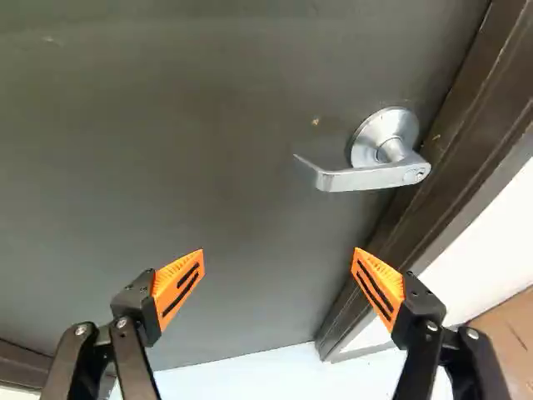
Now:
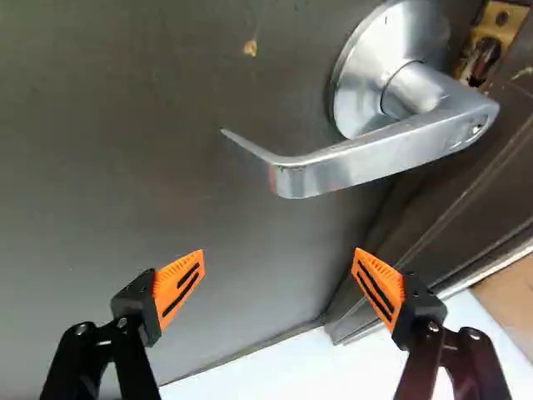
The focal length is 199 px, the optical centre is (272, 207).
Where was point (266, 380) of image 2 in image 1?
[253, 383]
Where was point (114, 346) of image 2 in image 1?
on the gripper
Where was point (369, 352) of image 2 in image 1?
[355, 373]
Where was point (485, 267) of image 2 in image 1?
[427, 251]
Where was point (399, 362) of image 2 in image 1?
[383, 387]
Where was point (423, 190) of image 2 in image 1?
[394, 200]
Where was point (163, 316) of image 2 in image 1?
on the gripper
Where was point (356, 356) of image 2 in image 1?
[342, 375]
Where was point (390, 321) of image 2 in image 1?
on the gripper
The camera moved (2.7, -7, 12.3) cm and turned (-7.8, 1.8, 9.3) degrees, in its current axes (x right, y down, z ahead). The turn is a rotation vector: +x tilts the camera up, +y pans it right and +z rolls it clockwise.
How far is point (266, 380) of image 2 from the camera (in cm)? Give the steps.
Same point in image 1: (253, 383)
Lens distortion: small
Without the rotation = (253, 383) rotated by (7.8, -1.8, -9.3) degrees = (273, 341)
Shift in y = 341 - 380 = -39 px
Pixels from centre = 341 - 207 = 134 px
Depth = (focal length * move down - pixels from centre * move ahead) / shift = (199 * (-7) - 134 * 12.3) / (-39) = (-1393 - 1648.2) / (-39) = -3041.2 / (-39) = 78.0 cm
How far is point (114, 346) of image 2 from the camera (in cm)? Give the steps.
Same point in image 1: it moves with the camera, so can't triangulate
Depth by eye ≈ 9.4 cm
